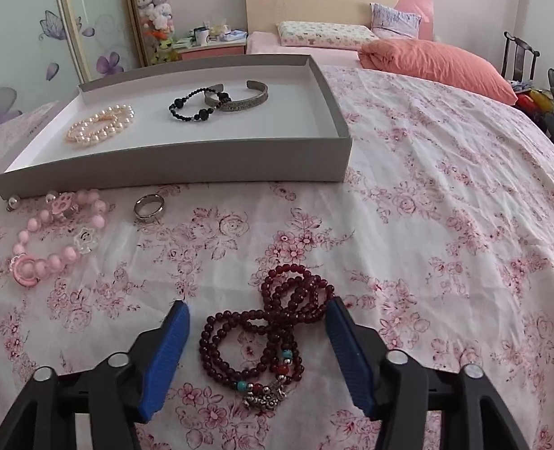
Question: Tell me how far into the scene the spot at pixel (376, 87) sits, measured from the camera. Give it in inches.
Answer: 12.1

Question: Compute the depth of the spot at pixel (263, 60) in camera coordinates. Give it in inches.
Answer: 11.5

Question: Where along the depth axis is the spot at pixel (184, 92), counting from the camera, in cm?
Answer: 28.5

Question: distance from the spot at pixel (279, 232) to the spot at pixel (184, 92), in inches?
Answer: 9.2

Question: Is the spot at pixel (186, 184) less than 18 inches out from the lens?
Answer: yes

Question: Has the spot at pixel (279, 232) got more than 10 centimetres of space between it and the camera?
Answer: yes

